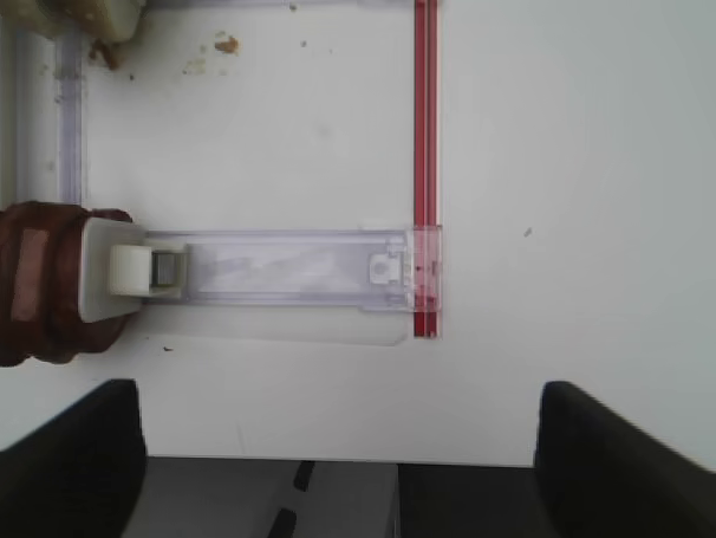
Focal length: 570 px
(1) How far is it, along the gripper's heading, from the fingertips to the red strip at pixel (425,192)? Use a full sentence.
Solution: The red strip at pixel (425,192) lies ahead of the gripper tips, along the gripper axis, by 150mm.
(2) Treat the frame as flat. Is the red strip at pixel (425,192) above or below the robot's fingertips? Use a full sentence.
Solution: In the frame, the red strip at pixel (425,192) is above the robot's fingertips.
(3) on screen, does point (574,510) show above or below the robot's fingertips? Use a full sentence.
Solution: In the 2D image, point (574,510) is below the robot's fingertips.
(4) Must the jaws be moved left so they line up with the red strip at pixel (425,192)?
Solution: No
